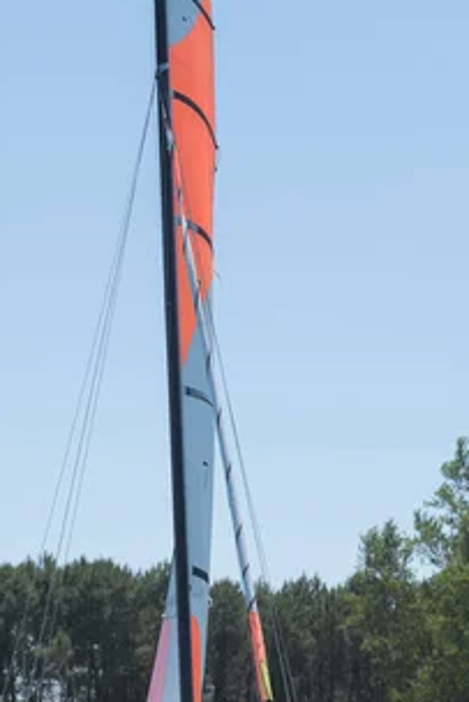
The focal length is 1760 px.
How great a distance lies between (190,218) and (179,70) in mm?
2213

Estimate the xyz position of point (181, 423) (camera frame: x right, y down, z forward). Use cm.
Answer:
(-75, 103, 2498)

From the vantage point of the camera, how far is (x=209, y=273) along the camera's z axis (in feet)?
87.8

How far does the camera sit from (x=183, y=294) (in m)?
25.9

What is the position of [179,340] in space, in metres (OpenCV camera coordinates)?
(-0.80, -0.15, 25.29)

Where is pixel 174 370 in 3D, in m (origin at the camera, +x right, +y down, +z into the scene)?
(-0.86, 0.28, 25.11)

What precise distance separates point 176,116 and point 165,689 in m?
8.34

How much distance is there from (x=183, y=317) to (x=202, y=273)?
0.98 metres

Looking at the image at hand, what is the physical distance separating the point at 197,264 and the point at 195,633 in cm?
551

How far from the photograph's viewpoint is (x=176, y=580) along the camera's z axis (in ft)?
80.2

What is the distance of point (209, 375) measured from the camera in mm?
25876

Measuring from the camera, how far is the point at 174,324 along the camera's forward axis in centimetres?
2522

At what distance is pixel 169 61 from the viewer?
2601 cm

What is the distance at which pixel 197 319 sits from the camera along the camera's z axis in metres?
25.7

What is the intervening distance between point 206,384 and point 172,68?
15.4 ft

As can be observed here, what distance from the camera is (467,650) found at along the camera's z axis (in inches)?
3071

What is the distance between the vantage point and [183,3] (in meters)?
26.6
